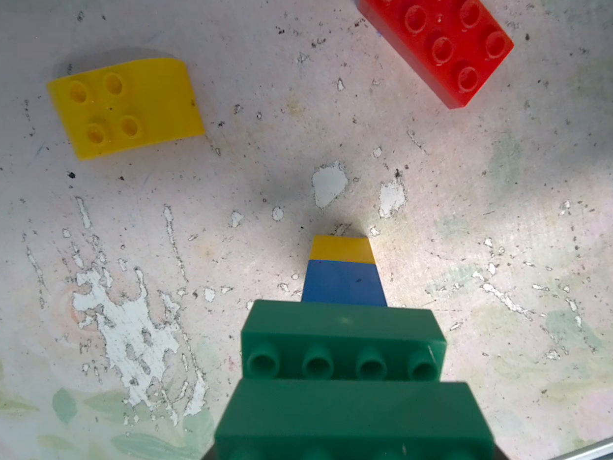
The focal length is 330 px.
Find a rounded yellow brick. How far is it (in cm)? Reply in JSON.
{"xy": [125, 106], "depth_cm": 14.7}
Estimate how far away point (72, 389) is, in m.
0.216
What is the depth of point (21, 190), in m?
0.174
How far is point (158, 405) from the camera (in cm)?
22.2
